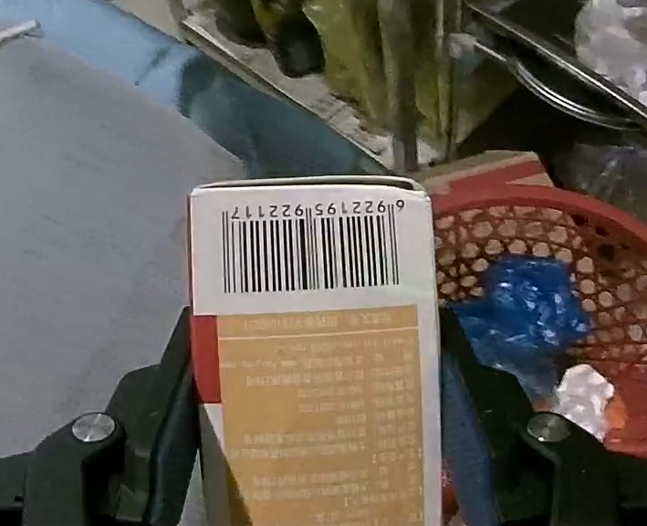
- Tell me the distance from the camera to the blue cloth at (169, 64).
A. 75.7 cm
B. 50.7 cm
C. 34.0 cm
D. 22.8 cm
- C.
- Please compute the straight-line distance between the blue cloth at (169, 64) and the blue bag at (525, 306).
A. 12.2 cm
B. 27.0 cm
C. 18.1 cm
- B.
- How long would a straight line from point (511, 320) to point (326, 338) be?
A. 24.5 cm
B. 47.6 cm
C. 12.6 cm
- A.
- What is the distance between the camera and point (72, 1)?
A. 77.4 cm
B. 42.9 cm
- B.
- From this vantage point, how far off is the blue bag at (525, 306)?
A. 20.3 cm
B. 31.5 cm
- B.
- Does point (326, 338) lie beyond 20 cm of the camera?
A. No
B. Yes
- A.
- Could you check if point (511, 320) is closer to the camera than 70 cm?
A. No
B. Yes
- B.
